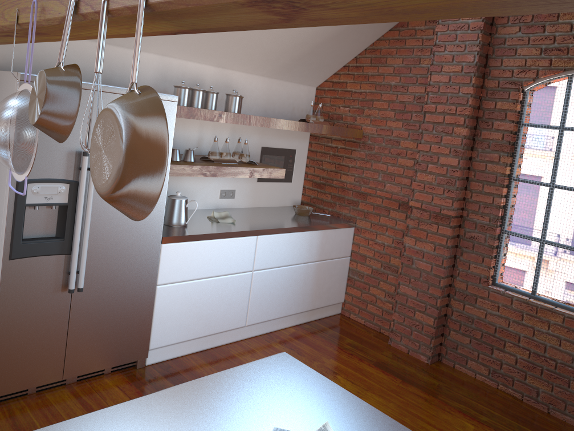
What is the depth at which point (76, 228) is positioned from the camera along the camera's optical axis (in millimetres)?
2788

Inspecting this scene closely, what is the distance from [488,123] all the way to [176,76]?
7.90 feet

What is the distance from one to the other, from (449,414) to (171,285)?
1.96m

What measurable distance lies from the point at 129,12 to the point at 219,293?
9.51 ft

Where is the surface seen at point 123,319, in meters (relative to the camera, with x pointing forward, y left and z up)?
(3.20, 1.01, -0.63)

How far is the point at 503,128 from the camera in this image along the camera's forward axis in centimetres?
361

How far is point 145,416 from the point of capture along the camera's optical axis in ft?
4.53

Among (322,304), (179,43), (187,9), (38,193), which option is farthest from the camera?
(322,304)

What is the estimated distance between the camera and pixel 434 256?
3929mm

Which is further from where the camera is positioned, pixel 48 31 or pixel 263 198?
pixel 263 198

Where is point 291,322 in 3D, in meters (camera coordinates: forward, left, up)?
(4.34, -0.04, -0.89)

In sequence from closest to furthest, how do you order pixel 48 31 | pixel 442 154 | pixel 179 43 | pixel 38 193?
pixel 48 31, pixel 38 193, pixel 179 43, pixel 442 154

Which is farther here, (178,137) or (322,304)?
(322,304)

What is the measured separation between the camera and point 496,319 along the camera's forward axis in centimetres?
375

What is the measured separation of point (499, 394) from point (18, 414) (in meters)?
3.05

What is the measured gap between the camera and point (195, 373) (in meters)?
3.43

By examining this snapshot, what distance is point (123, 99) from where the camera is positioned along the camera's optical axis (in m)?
0.92

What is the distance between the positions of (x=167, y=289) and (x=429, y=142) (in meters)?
2.24

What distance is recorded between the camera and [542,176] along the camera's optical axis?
259 inches

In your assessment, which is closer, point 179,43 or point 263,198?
point 179,43

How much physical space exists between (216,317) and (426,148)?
2050 millimetres

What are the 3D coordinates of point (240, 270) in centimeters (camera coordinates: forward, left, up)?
(378, 35, -40)

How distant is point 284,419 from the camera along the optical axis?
1452 mm
